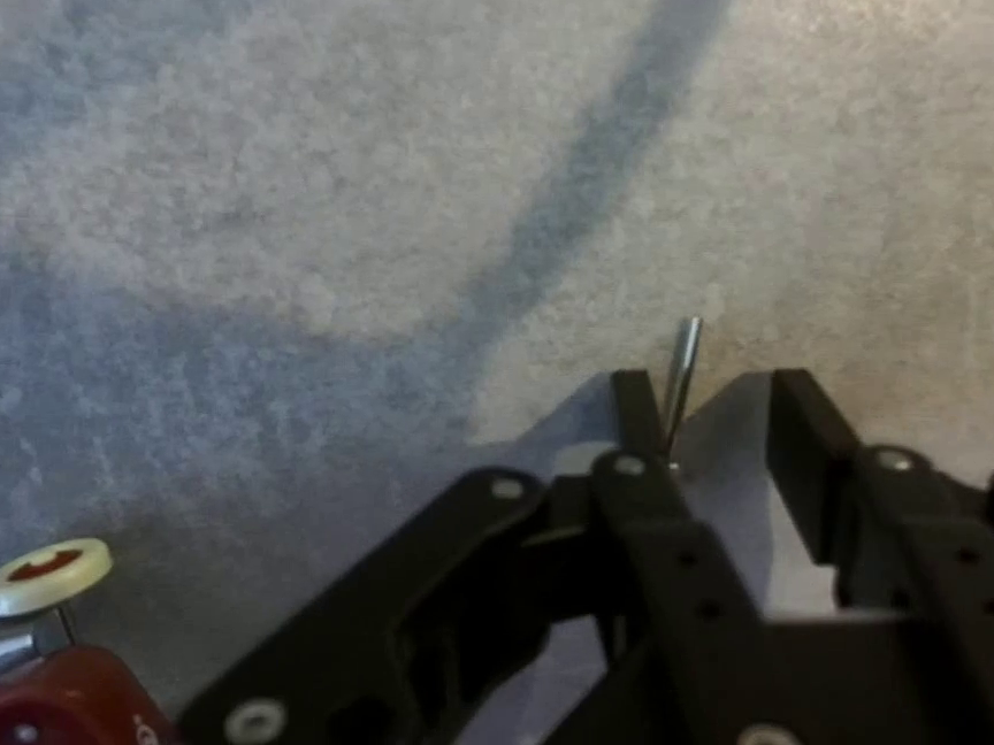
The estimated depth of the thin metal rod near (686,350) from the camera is 6.8 in.
